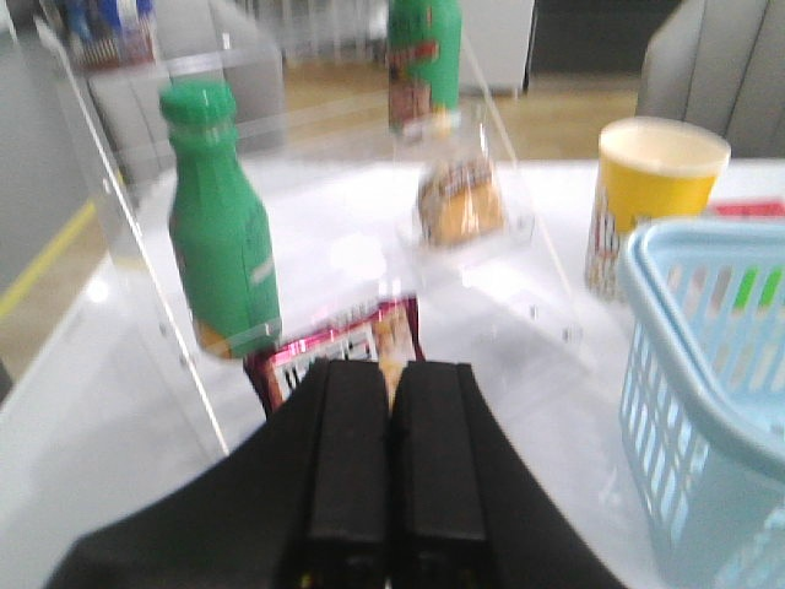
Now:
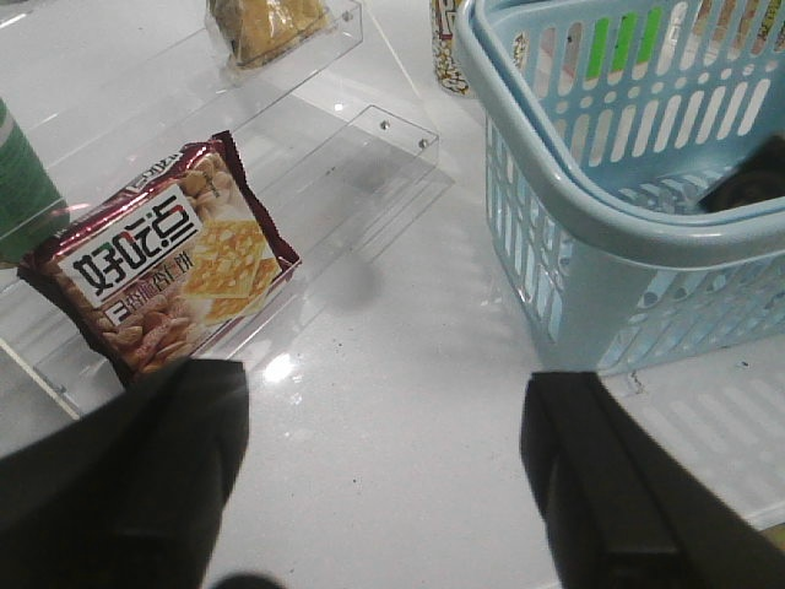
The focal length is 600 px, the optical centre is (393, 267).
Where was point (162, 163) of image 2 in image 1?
[361, 309]
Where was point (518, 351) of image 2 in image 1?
[634, 548]
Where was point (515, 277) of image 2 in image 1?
[641, 474]
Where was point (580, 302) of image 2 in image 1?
[707, 511]
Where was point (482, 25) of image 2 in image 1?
[643, 254]
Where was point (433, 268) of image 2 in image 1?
[561, 449]
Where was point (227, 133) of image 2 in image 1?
[414, 296]
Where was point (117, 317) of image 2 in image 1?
hidden
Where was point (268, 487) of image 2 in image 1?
out of view
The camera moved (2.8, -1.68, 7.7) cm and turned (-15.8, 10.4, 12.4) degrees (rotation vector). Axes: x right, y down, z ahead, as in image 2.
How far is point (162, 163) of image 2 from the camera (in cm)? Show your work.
Same point in image 1: (361, 309)
Lens distortion: small
With the camera's turn undone = (361, 309) rotated by (15.8, -10.4, -12.4) degrees = (240, 160)
Parallax in x = 240 - 162 = 78 px
Pixels from centre = 240 - 393 = -153 px
Depth = (focal length × move right - pixels from centre × move ahead) / parallax = (600 × 2.8 - (-153) × 7.7) / 78 = (1680 - (-1178.1)) / 78 = 2858.1 / 78 = 36.6 cm
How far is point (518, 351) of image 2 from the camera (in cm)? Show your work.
Same point in image 1: (634, 548)
Lens distortion: small
With the camera's turn undone = (634, 548) rotated by (15.8, -10.4, -12.4) degrees = (533, 318)
Parallax in y = 318 - 351 = -33 px
Pixels from centre = 318 - 267 = 51 px
Depth = (focal length × move down - pixels from centre × move ahead) / parallax = (600 × (-1.68) - 51 × 7.7) / (-33) = (-1008 - 392.7) / (-33) = -1400.7 / (-33) = 42.4 cm
